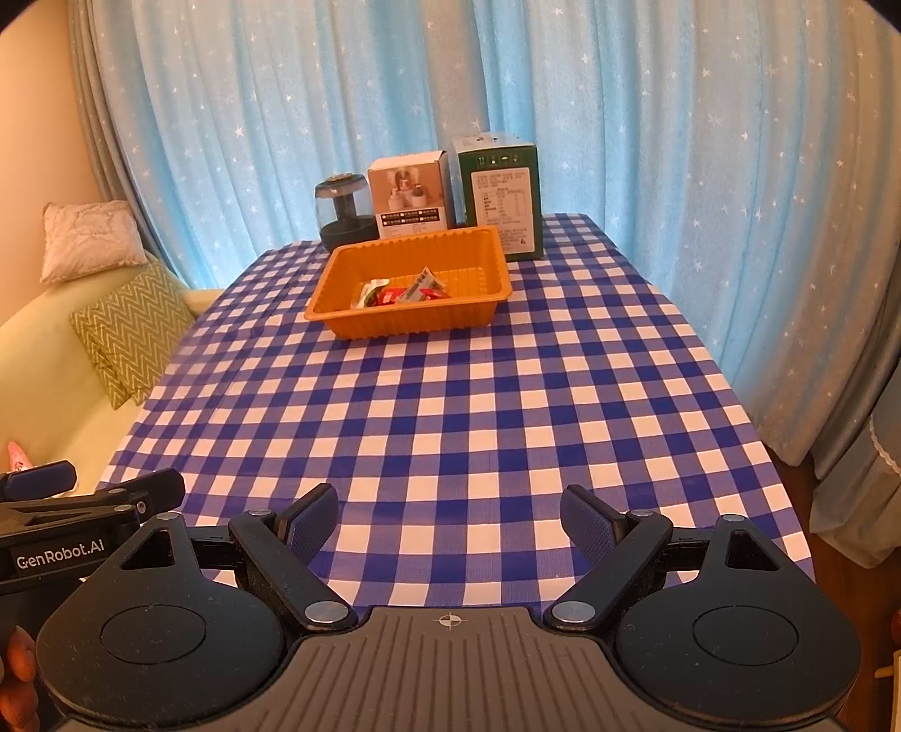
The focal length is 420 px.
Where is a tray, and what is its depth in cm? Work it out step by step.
Location: (406, 321)
Edges: (312, 294), (508, 273)
Apparent size = √((508 - 312)² + (294 - 273)²) = 197 px
Actual size ≈ 27.5 cm
Depth = focal length · actual size / apparent size = 420 · 27.5 / 197 = 58.6 cm
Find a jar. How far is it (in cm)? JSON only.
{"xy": [344, 211], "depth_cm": 80.0}
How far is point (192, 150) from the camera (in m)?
1.057
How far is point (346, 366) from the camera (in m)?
0.539
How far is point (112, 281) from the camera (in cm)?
109.0
